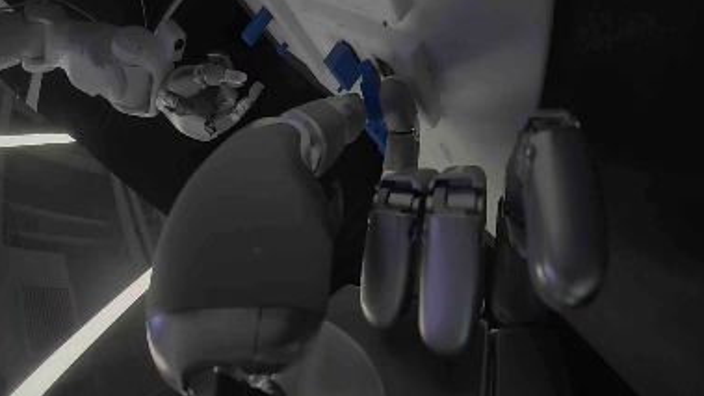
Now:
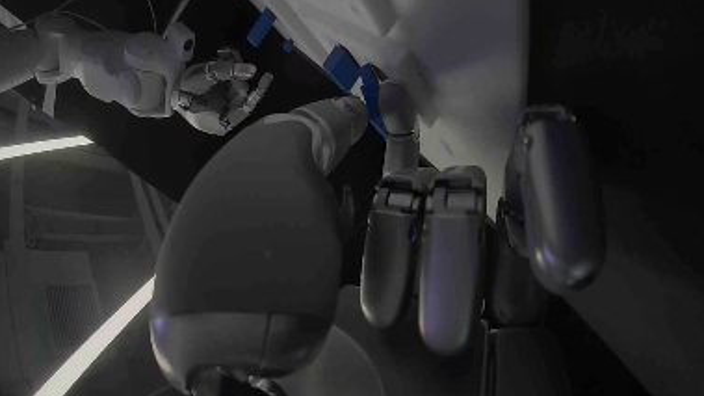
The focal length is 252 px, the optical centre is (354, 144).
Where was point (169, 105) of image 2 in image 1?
[155, 104]
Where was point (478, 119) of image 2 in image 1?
[488, 114]
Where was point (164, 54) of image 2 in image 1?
[153, 51]
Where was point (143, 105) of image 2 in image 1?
[128, 101]
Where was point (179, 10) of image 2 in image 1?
[171, 8]
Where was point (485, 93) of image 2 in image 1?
[501, 82]
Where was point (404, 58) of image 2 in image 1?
[415, 49]
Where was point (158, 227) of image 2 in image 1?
[138, 233]
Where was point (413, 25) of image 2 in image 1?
[430, 11]
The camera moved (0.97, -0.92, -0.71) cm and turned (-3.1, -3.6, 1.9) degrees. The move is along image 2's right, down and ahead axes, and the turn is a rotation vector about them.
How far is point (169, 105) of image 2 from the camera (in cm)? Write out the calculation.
In image 1: (155, 104)
Lens distortion: too large to triangulate
Depth by eye ~ 31.6 cm
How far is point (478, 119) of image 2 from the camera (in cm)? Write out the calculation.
In image 1: (488, 114)
Lens distortion: too large to triangulate
Depth by eye ~ 10.4 cm
